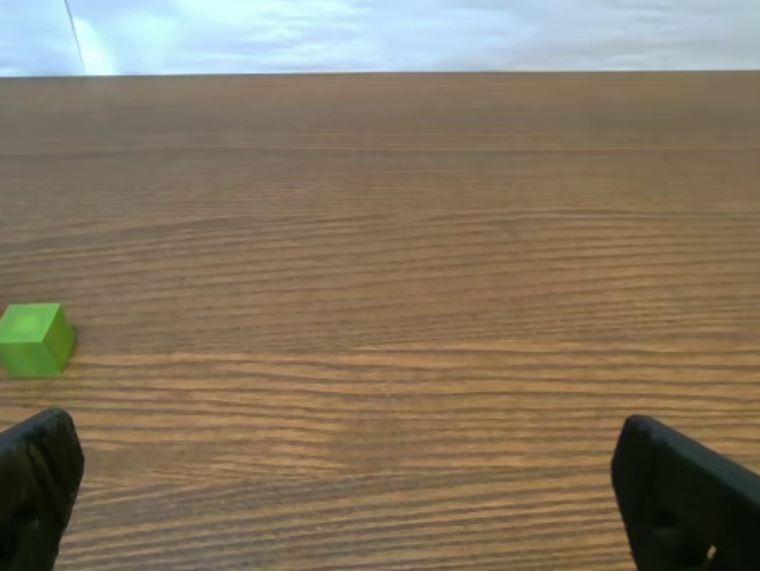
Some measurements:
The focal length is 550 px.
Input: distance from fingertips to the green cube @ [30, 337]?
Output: Something like 22.8 cm.
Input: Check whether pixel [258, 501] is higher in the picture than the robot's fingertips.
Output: No.
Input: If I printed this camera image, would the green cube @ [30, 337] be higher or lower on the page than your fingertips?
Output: The green cube @ [30, 337] is higher in the camera image.
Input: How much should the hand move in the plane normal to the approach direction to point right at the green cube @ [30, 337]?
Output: Go 15.7 cm left and 8.0 cm down.
